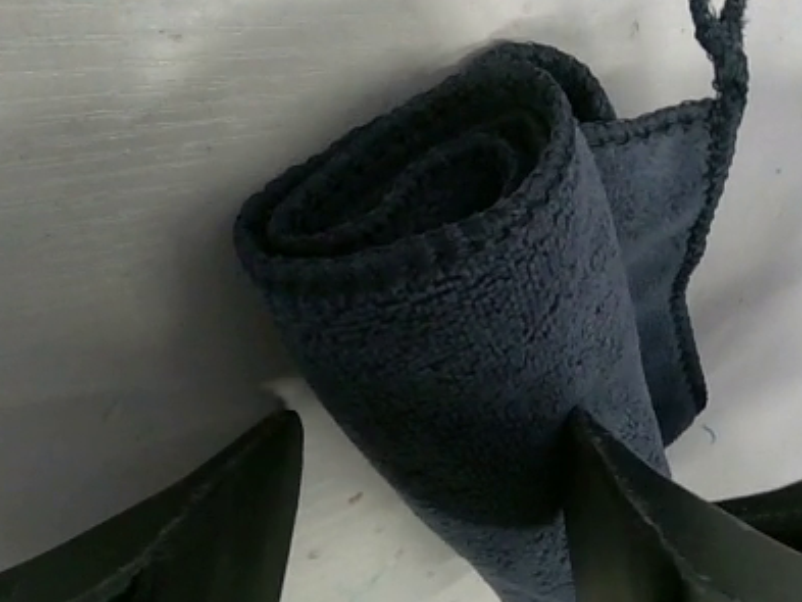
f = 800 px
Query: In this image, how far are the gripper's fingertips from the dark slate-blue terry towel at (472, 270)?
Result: Approximately 4.6 centimetres.
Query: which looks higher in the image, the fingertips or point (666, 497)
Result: The fingertips.
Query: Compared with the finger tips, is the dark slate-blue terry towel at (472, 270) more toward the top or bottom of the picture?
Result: Top.
